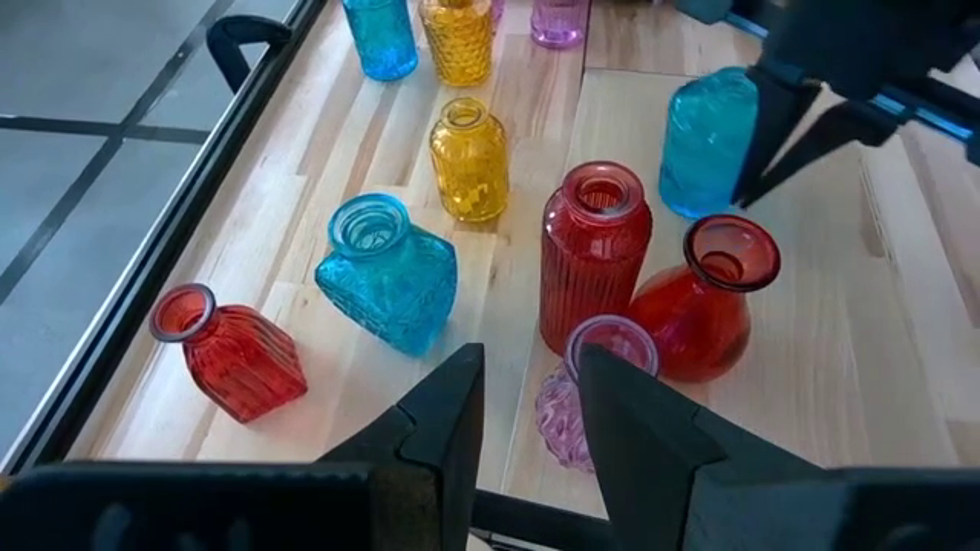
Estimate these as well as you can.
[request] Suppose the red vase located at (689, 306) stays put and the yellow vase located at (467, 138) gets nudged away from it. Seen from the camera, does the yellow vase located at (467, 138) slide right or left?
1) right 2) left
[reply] 2) left
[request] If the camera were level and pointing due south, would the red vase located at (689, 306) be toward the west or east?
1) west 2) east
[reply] 1) west
